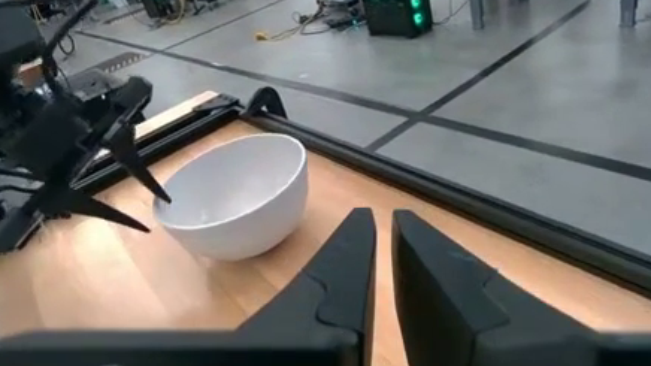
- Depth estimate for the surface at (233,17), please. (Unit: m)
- 4.978 meters
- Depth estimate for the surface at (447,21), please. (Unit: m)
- 3.525 meters
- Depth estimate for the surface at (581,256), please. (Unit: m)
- 0.345 meters
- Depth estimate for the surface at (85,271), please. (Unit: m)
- 0.513 meters
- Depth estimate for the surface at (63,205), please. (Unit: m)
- 0.409 meters
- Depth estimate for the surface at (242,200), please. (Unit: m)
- 0.530 meters
